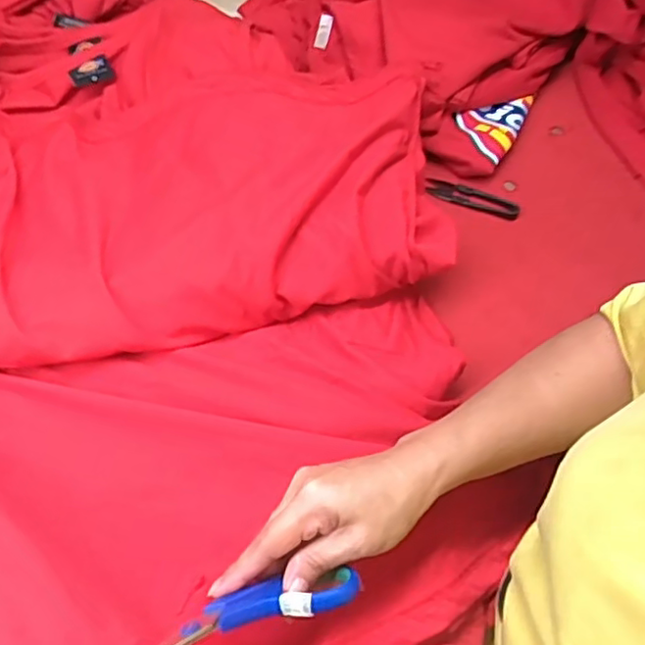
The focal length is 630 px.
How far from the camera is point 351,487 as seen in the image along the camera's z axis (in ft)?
1.22

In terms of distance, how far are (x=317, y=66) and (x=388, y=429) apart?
0.41 m

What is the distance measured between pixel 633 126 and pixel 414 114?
27.1 cm

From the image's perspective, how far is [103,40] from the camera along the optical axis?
63.6cm

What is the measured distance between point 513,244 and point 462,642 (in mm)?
359

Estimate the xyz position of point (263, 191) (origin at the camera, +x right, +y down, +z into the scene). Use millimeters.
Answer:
(-49, -109, 523)

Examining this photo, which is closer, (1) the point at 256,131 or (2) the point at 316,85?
(1) the point at 256,131

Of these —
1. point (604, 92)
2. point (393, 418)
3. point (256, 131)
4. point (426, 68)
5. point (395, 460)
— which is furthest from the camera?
point (604, 92)

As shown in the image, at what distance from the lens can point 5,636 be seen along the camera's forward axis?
1.103 ft

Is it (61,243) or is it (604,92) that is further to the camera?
(604,92)

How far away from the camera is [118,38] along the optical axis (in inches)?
24.89

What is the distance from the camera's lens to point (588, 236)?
62.6cm

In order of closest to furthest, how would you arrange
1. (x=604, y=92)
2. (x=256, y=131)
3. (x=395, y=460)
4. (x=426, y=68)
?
(x=395, y=460) → (x=256, y=131) → (x=426, y=68) → (x=604, y=92)

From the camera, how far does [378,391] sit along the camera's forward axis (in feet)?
1.59

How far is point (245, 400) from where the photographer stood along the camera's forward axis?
481 millimetres

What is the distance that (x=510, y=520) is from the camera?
1.537 feet

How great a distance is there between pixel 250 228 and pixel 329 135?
0.405 feet

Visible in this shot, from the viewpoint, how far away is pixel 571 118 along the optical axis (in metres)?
0.69

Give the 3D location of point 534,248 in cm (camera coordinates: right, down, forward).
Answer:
(20.8, -7.2, 61.4)

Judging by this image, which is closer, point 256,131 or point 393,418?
point 393,418

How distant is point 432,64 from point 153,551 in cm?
49.8

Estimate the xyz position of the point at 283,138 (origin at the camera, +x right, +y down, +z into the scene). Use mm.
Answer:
(-34, -161, 549)

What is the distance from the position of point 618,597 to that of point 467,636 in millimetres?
187
